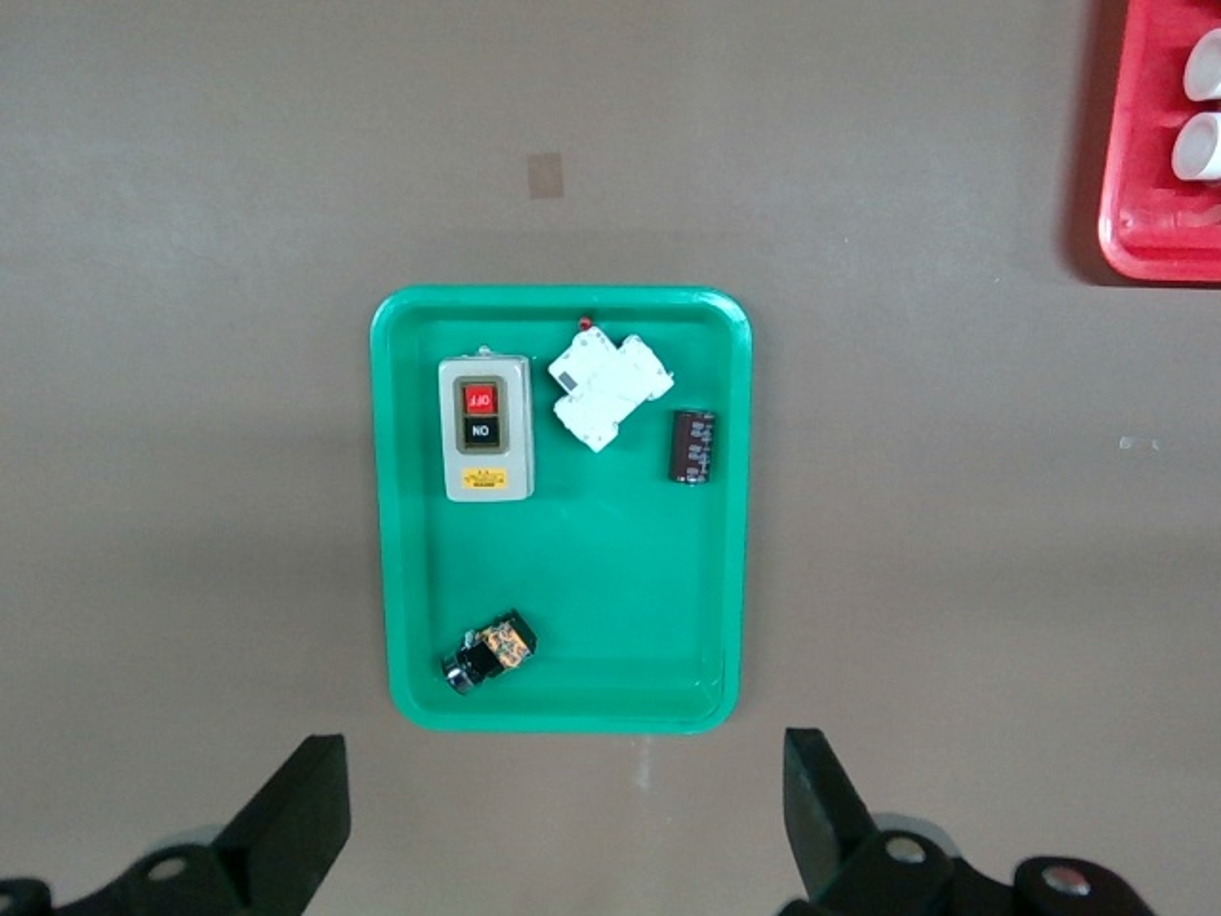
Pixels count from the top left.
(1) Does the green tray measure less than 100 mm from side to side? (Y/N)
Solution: N
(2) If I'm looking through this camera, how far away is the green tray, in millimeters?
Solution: 563 mm
